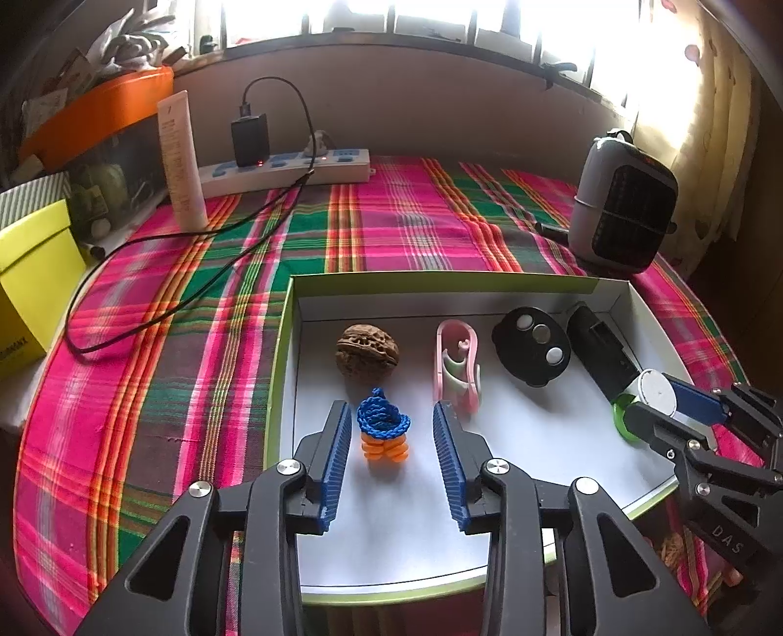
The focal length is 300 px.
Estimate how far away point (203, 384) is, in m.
0.145
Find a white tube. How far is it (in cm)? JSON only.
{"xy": [177, 151], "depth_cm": 18.6}
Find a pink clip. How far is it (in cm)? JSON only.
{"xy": [458, 376], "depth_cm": 14.5}
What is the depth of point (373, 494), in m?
0.116
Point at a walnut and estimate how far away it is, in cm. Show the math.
Location: (368, 354)
Edges: (337, 346), (398, 361)
Size in the image = sqrt((398 - 337)^2 + (361 - 346)^2) = 63 px
Physical size: about 3.0 cm
Distance from the camera = focal length * physical size / size in the image = 300 * 3.0 / 63 = 14.3 cm
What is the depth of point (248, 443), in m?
0.127
